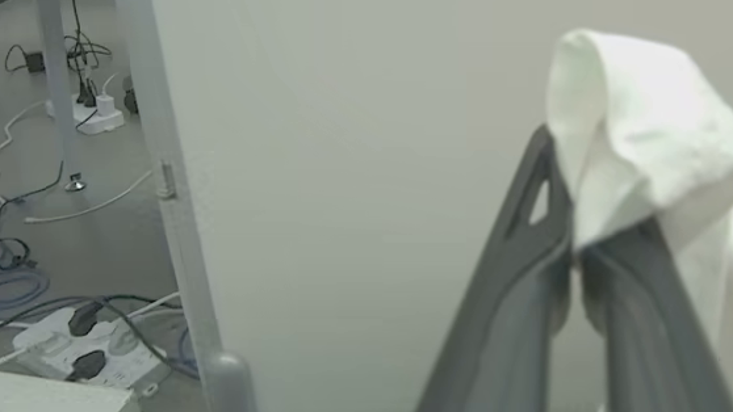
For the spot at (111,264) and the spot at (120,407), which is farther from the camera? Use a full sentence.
In terms of distance to the camera, between the spot at (111,264) and the spot at (120,407) the larger belongs to the spot at (111,264).
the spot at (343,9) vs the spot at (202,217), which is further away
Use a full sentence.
When the spot at (343,9) and the spot at (202,217) are compared by camera distance, the farther is the spot at (202,217).
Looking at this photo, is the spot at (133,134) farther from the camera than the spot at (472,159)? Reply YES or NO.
YES.
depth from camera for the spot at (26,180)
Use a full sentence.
The camera depth at the spot at (26,180) is 1653 millimeters.
